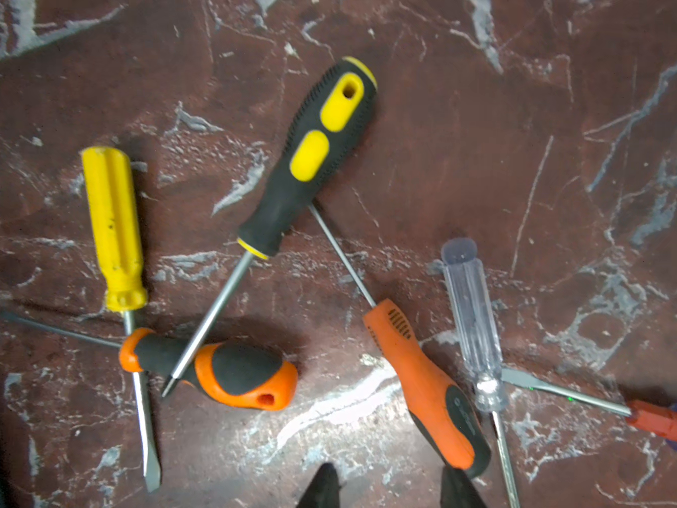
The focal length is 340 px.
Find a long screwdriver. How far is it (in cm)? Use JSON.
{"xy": [333, 114], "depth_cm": 13.4}
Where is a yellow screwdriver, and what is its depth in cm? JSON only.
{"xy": [107, 169], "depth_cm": 14.8}
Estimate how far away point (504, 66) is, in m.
0.150
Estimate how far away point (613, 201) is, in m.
0.154
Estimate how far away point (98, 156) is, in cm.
14.6
